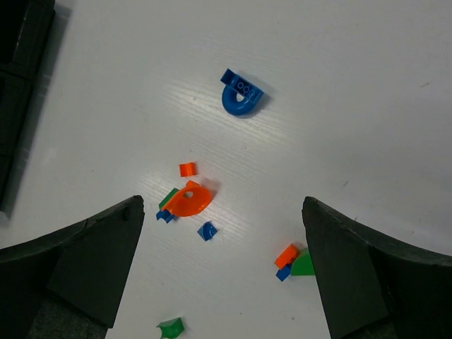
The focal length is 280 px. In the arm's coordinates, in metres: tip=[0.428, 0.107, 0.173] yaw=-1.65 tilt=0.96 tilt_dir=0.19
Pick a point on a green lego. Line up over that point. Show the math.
Green lego: pixel (171, 328)
Going straight down, the gripper lands at: (280, 190)
Gap right in the image ≈ -0.128 m
Gap up in the image ≈ -0.166 m
Image right, in the arm's axes = (cos(yaw), sin(yaw)) = (cos(-1.65), sin(-1.65)) = (-0.079, -0.997)
Image up, in the arm's axes = (-sin(yaw), cos(yaw)) = (0.997, -0.079)
Move = gap right × image right + gap up × image up = -0.128 × (-0.079, -0.997) + (-0.166) × (0.997, -0.079) = (-0.155, 0.141) m
Target = tip + move = (0.428, 0.107) + (-0.155, 0.141) = (0.273, 0.248) m
Distance to move = √((-0.155)² + 0.141²) = 0.210 m
Already lined up (within 0.02 m)? 0.210 ≥ 0.02, so no
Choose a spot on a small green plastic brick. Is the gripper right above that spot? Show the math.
Small green plastic brick: pixel (301, 266)
Going straight down, the gripper lands at: (280, 190)
Gap right in the image ≈ 0.026 m
Gap up in the image ≈ -0.070 m
Image right, in the arm's axes = (cos(yaw), sin(yaw)) = (cos(-1.65), sin(-1.65)) = (-0.079, -0.997)
Image up, in the arm's axes = (-sin(yaw), cos(yaw)) = (0.997, -0.079)
Move = gap right × image right + gap up × image up = 0.026 × (-0.079, -0.997) + (-0.070) × (0.997, -0.079) = (-0.072, -0.020) m
Target = tip + move = (0.428, 0.107) + (-0.072, -0.020) = (0.356, 0.087) m
Distance to move = √((-0.072)² + (-0.020)²) = 0.075 m
Lined up (within 0.02 m)? 0.075 ≥ 0.02, so no
